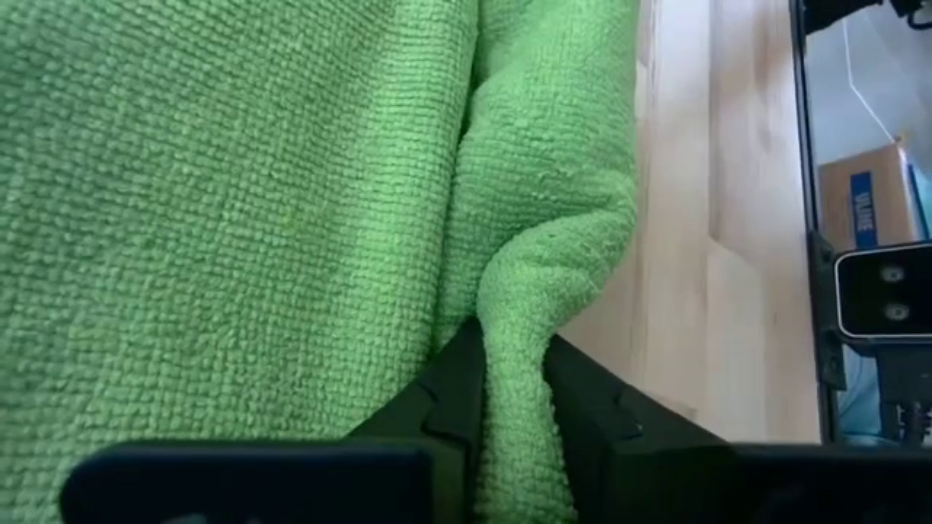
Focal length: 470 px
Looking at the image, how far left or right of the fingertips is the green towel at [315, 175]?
Left by 4.0 cm.

